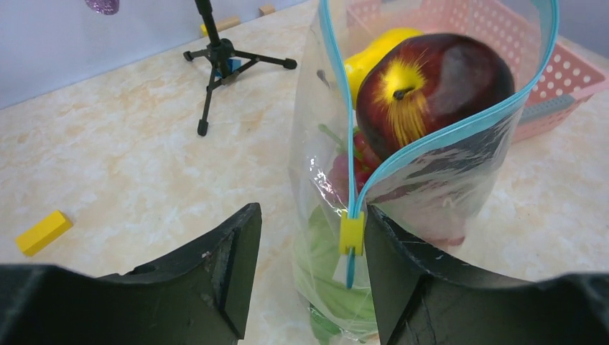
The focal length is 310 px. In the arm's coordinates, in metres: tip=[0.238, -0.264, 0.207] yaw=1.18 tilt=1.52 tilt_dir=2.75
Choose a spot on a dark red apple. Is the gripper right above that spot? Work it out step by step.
Dark red apple: pixel (440, 78)
Going straight down, the gripper lands at: (316, 312)
Error right in the image ~ 0.060 m
Error up in the image ~ 0.041 m
Image right, in the arm's axes = (cos(yaw), sin(yaw)) = (cos(1.18), sin(1.18)) = (0.381, 0.925)
Image up, in the arm's axes = (-sin(yaw), cos(yaw)) = (-0.925, 0.381)
Move = error right * image right + error up * image up = 0.060 * (0.381, 0.925) + 0.041 * (-0.925, 0.381) = (-0.015, 0.071) m
Goal = tip + move = (0.238, -0.264) + (-0.015, 0.071) = (0.223, -0.193) m
Distance to move = sqrt((-0.015)**2 + 0.071**2) = 0.073 m
Lined up (within 0.02 m)? 0.073 >= 0.02, so no
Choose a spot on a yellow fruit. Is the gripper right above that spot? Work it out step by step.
Yellow fruit: pixel (360, 64)
Going straight down, the gripper lands at: (316, 312)
Error right in the image ~ 0.033 m
Error up in the image ~ 0.096 m
Image right, in the arm's axes = (cos(yaw), sin(yaw)) = (cos(1.18), sin(1.18)) = (0.381, 0.925)
Image up, in the arm's axes = (-sin(yaw), cos(yaw)) = (-0.925, 0.381)
Move = error right * image right + error up * image up = 0.033 * (0.381, 0.925) + 0.096 * (-0.925, 0.381) = (-0.076, 0.067) m
Goal = tip + move = (0.238, -0.264) + (-0.076, 0.067) = (0.162, -0.197) m
Distance to move = sqrt((-0.076)**2 + 0.067**2) = 0.101 m
Lined up (within 0.02 m)? 0.101 >= 0.02, so no
